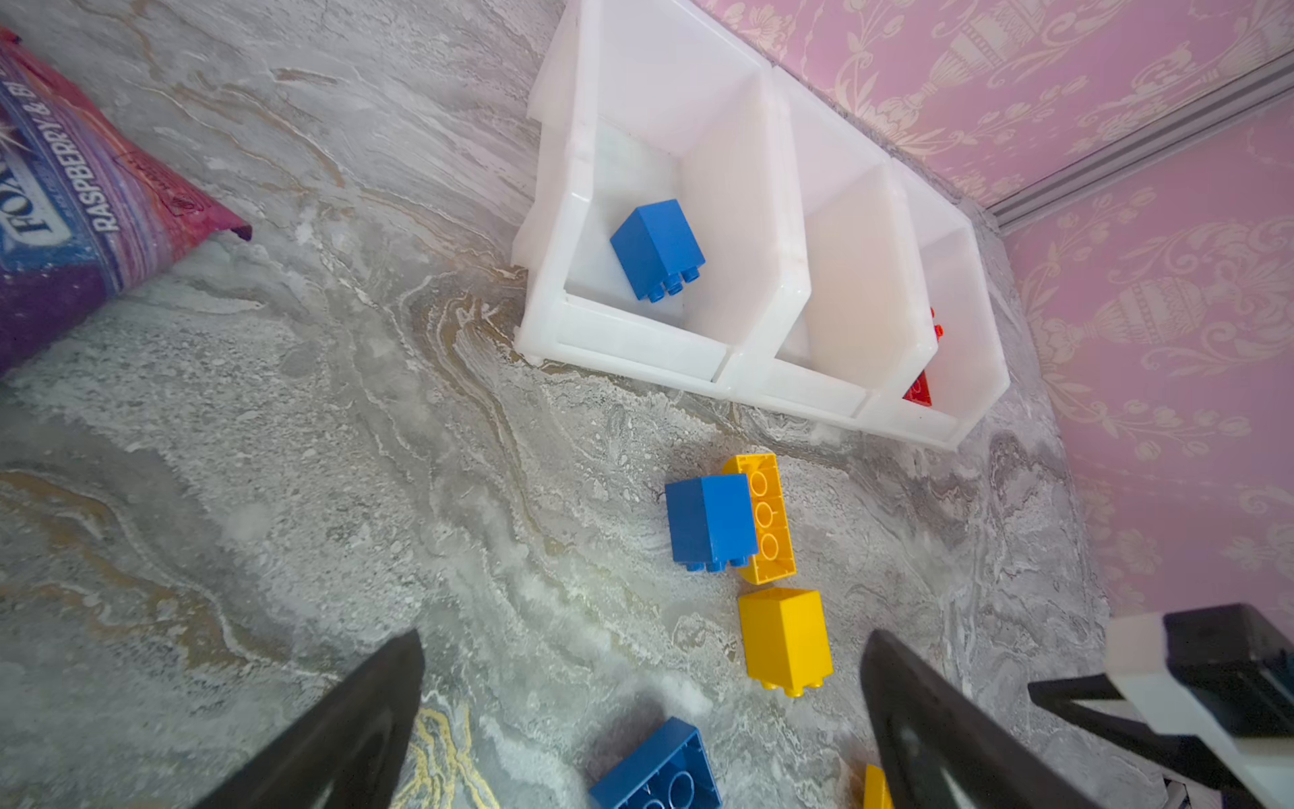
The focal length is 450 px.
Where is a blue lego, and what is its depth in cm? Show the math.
Pixel: (658, 251)
Opposite edges: (622, 267), (692, 234)
Apparent size = √((692 − 622)² + (267 − 234)²) = 77 px
Actual size ≈ 4.3 cm
Distance from the camera = focal length × actual size ÷ apparent size = 450 × 4.3 ÷ 77 = 25.1 cm
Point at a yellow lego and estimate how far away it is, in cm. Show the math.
Pixel: (784, 625)
Opposite edges: (745, 649), (827, 635)
Apparent size = √((827 − 745)² + (649 − 635)²) = 83 px
Actual size ≈ 4.4 cm
Distance from the camera = focal length × actual size ÷ apparent size = 450 × 4.4 ÷ 83 = 23.9 cm
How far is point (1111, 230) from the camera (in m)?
0.632
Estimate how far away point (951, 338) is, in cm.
37.7
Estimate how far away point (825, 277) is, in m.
0.347
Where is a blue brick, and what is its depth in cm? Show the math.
Pixel: (712, 515)
Opposite edges: (669, 529), (752, 518)
Apparent size = √((752 − 669)² + (529 − 518)²) = 84 px
Actual size ≈ 4.3 cm
Distance from the camera = focal length × actual size ÷ apparent size = 450 × 4.3 ÷ 84 = 23.0 cm
